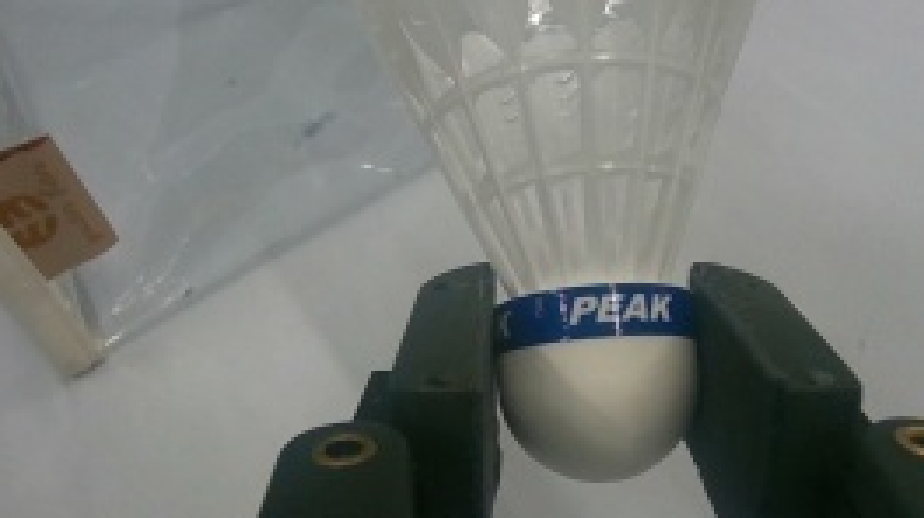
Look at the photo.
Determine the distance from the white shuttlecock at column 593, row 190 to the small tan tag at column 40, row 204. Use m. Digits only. 0.124
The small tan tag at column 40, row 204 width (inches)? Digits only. 0.7
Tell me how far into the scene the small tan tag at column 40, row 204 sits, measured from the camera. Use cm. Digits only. 15.6
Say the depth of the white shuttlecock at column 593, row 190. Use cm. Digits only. 9.8
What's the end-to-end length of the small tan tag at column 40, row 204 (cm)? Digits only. 3.0
